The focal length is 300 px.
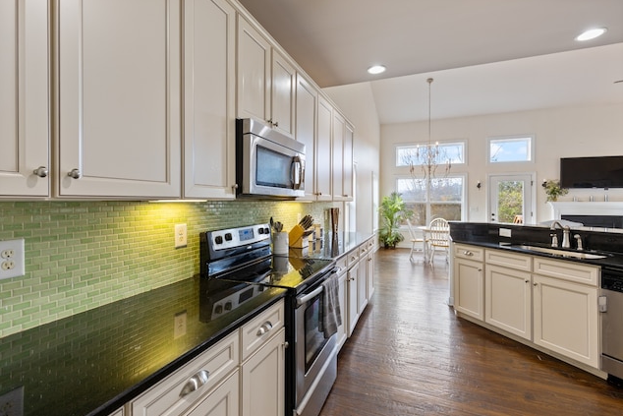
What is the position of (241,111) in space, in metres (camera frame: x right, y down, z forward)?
(-0.36, -0.50, 1.58)

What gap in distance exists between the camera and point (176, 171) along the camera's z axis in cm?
119

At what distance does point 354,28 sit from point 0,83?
6.83 feet

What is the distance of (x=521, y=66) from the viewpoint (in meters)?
5.83

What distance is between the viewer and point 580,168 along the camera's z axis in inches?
259

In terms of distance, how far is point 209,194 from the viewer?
1371 mm

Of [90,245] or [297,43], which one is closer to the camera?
[90,245]

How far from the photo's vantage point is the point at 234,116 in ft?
5.04

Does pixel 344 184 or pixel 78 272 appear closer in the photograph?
pixel 78 272

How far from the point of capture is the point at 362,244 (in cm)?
311

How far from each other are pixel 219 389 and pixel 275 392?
0.46 m

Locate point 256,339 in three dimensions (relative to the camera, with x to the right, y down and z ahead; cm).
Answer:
(-22, 54, 125)

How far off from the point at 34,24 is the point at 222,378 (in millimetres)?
1141

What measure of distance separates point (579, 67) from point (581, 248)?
197 inches

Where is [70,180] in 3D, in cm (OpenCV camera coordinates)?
(-65, -7, 82)

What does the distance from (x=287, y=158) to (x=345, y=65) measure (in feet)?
4.52

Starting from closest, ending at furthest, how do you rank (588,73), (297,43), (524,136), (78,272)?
(78,272) < (297,43) < (588,73) < (524,136)

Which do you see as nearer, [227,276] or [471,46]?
[227,276]

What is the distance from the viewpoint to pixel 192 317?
1150mm

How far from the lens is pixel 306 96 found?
241 cm

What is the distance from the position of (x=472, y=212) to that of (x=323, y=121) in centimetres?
620

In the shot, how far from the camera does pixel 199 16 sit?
1295 mm

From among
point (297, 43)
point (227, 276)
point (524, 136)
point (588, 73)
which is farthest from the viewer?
point (524, 136)
